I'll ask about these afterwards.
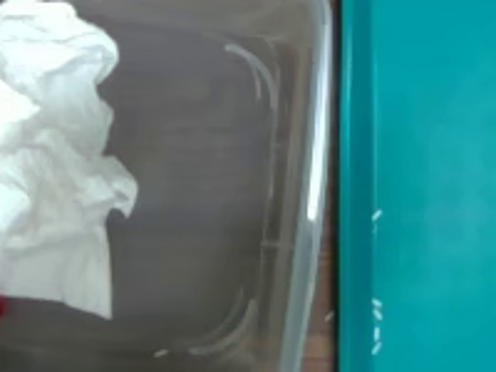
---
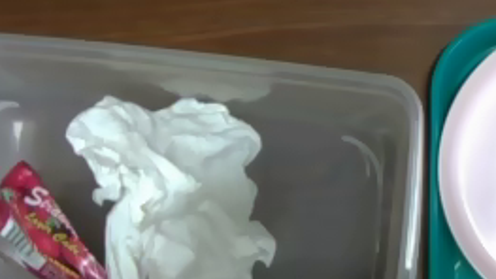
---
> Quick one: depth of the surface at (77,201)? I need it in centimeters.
42 centimetres
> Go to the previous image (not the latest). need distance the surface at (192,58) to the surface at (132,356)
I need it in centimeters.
14 centimetres
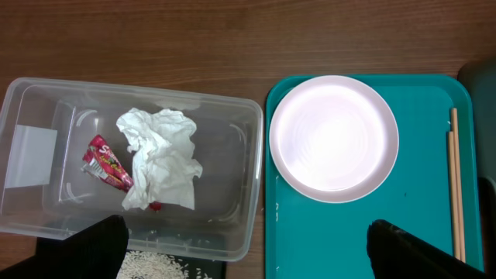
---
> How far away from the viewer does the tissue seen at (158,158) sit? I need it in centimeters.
33 centimetres
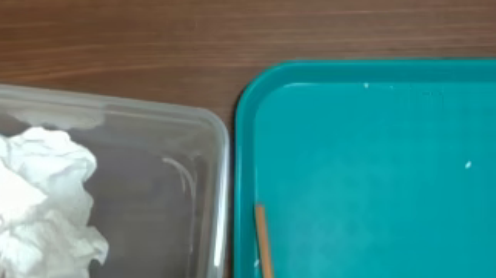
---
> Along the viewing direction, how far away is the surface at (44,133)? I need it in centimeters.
35 centimetres
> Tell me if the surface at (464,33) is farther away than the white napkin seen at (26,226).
Yes
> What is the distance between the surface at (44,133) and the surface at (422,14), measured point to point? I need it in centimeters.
31 centimetres
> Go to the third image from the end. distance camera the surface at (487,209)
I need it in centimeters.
36 centimetres
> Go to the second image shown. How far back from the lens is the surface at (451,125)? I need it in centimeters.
36 centimetres
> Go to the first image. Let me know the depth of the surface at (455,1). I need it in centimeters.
38 centimetres
